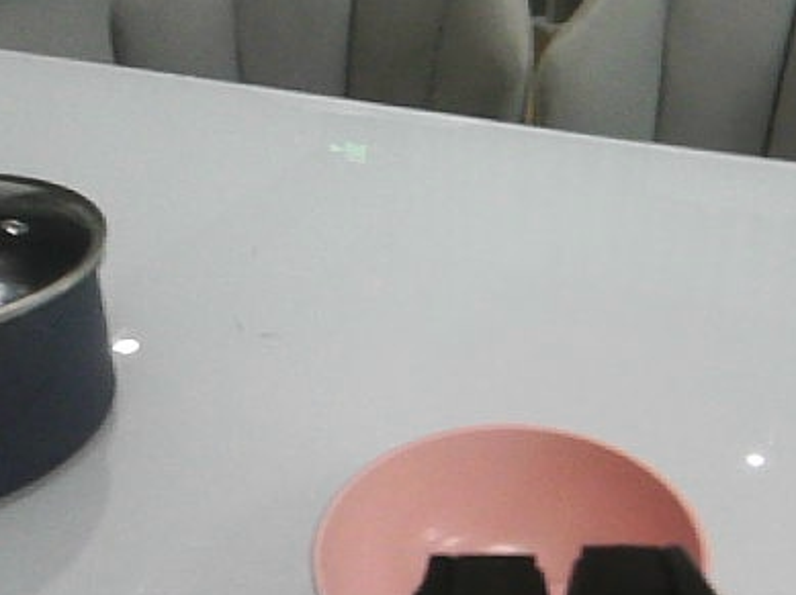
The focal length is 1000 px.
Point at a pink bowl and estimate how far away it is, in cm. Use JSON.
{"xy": [473, 489], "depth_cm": 39.5}
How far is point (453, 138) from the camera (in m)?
0.850
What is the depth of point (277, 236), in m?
0.668
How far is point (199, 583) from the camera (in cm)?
40.0
